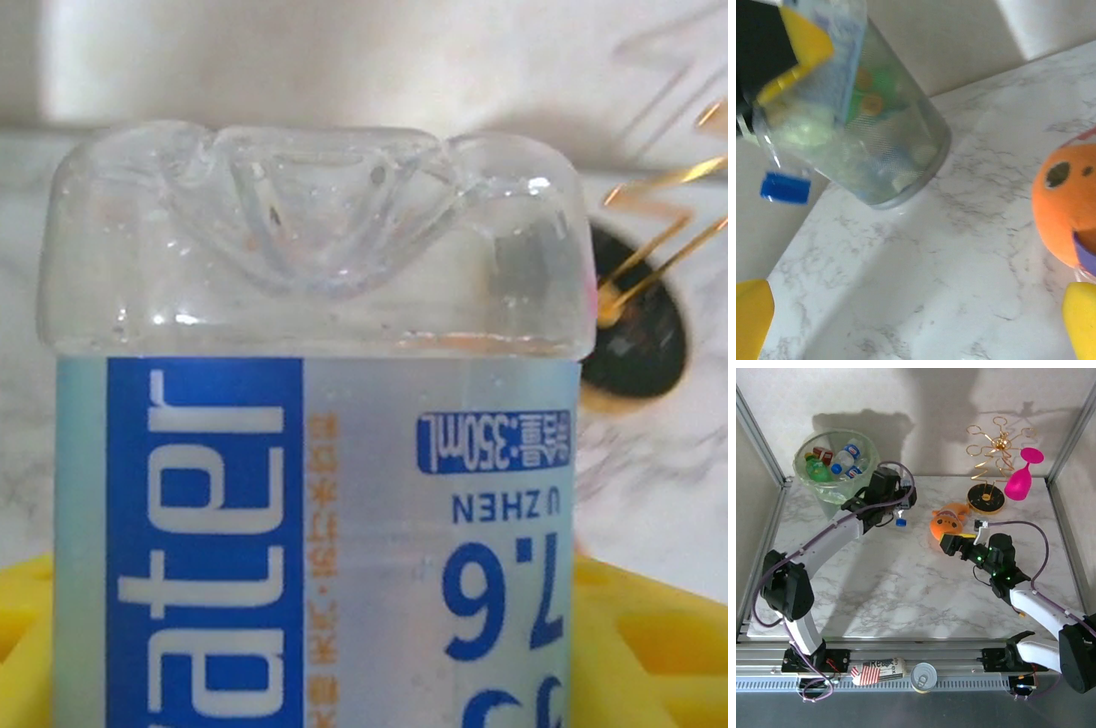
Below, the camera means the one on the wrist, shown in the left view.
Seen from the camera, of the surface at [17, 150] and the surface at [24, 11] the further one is the surface at [17, 150].
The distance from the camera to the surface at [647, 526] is 0.430 metres.
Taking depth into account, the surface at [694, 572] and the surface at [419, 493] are 0.435 metres apart.
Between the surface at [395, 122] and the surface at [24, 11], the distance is 0.248 metres.
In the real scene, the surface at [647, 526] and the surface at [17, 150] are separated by 0.452 metres, point to point.
